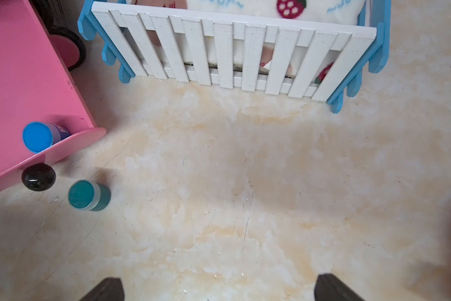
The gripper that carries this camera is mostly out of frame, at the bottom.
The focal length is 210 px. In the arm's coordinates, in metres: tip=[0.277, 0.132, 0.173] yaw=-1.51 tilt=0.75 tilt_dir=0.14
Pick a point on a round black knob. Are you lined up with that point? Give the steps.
Round black knob: pixel (39, 173)
Spot straight below the gripper: (226, 259)
Gap right in the picture: about -0.209 m
Gap up in the picture: about 0.086 m
Picture right, in the arm's axes = (cos(yaw), sin(yaw)) = (cos(-1.51), sin(-1.51)) = (0.061, -0.998)
Picture up, in the arm's axes = (-sin(yaw), cos(yaw)) = (0.998, 0.061)
Move = gap right * picture right + gap up * picture up = -0.209 * (0.061, -0.998) + 0.086 * (0.998, 0.061) = (0.073, 0.214) m
Target = tip + move = (0.277, 0.132) + (0.073, 0.214) = (0.350, 0.346) m
Distance to move = sqrt(0.073^2 + 0.214^2) = 0.226 m
Lined up (within 0.02 m)? 0.226 >= 0.02, so no
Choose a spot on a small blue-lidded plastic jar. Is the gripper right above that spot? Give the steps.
Small blue-lidded plastic jar: pixel (89, 196)
Spot straight below the gripper: (226, 259)
Gap right in the picture: about -0.157 m
Gap up in the picture: about 0.065 m
Picture right, in the arm's axes = (cos(yaw), sin(yaw)) = (cos(-1.51), sin(-1.51)) = (0.061, -0.998)
Picture up, in the arm's axes = (-sin(yaw), cos(yaw)) = (0.998, 0.061)
Move = gap right * picture right + gap up * picture up = -0.157 * (0.061, -0.998) + 0.065 * (0.998, 0.061) = (0.055, 0.161) m
Target = tip + move = (0.277, 0.132) + (0.055, 0.161) = (0.332, 0.293) m
Distance to move = sqrt(0.055^2 + 0.161^2) = 0.170 m
Lined up (within 0.02 m)? 0.170 >= 0.02, so no
